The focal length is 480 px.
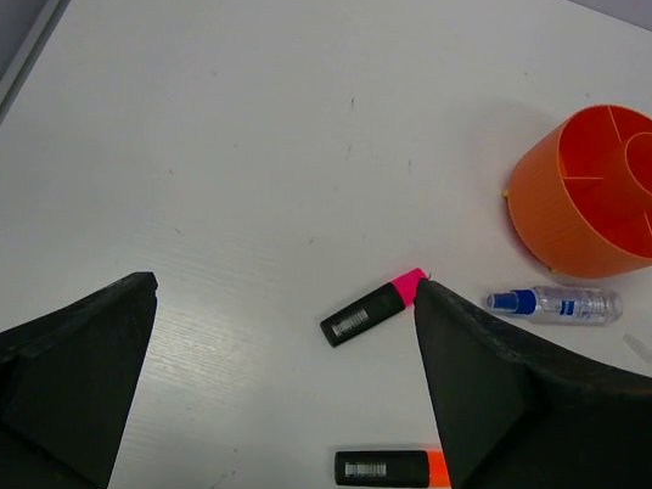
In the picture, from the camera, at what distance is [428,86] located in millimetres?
518

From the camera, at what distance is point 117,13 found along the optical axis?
45.5cm

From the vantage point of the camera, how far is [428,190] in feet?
1.566

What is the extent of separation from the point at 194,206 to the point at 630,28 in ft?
1.994

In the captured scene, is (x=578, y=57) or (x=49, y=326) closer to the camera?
(x=49, y=326)

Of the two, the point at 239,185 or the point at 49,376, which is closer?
the point at 49,376

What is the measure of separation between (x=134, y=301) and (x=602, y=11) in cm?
72.6

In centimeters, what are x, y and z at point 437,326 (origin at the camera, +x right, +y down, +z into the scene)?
(2.8, 2.1, 12.5)

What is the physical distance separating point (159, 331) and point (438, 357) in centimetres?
30.2

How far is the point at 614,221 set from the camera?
0.428m

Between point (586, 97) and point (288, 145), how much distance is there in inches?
14.56

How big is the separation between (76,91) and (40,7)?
122 mm

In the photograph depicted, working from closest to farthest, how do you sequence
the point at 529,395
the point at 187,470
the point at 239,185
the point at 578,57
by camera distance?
the point at 529,395, the point at 187,470, the point at 239,185, the point at 578,57

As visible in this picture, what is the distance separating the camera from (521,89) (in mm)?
550

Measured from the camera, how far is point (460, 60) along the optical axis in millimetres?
541

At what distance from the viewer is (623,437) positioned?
0.181 ft

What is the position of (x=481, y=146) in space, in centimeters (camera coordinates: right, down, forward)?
(16.3, -10.4, 51.0)

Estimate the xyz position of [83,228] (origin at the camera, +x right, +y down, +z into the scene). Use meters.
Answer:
(-0.202, -0.014, 0.385)

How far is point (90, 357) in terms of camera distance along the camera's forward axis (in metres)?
0.103

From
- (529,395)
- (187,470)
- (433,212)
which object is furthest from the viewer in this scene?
(433,212)

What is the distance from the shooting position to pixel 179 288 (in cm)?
39.0

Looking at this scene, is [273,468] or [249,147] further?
[249,147]

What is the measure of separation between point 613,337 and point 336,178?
0.310 meters
